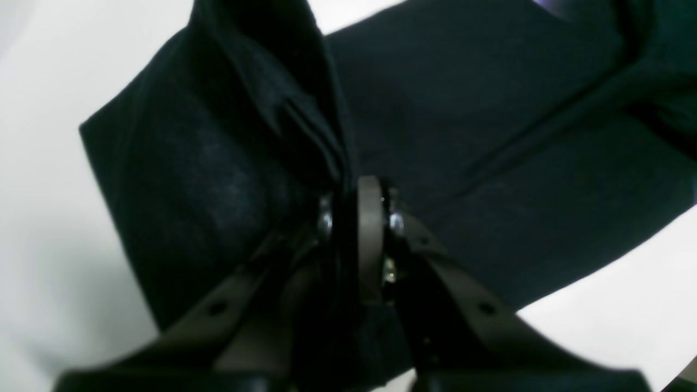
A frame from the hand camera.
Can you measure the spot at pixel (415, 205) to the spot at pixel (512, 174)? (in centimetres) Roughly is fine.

5 cm

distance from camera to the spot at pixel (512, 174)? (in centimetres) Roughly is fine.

15 cm

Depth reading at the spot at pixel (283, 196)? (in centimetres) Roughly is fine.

14 cm

